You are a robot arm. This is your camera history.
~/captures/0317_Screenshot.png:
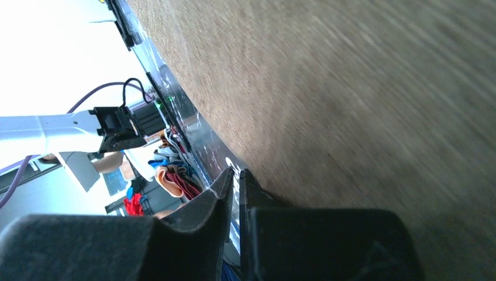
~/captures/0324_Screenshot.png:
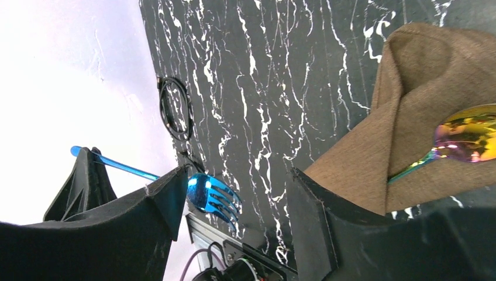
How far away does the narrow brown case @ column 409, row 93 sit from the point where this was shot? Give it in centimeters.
20.1 cm
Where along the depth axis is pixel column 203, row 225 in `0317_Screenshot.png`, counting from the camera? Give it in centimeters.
6.7 cm
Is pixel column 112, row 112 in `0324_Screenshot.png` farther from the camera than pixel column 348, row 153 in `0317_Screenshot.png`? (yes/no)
Yes
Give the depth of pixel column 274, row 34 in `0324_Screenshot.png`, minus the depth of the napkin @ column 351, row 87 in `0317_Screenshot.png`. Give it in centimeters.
28.1 cm
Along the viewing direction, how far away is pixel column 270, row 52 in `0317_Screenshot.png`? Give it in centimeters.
7.0 cm
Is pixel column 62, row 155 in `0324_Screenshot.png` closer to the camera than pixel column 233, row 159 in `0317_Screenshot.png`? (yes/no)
No
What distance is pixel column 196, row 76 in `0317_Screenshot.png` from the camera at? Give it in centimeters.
14.9 cm
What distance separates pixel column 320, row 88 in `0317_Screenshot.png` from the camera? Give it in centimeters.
5.9 cm
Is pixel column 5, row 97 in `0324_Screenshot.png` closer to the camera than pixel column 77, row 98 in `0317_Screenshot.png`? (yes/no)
Yes
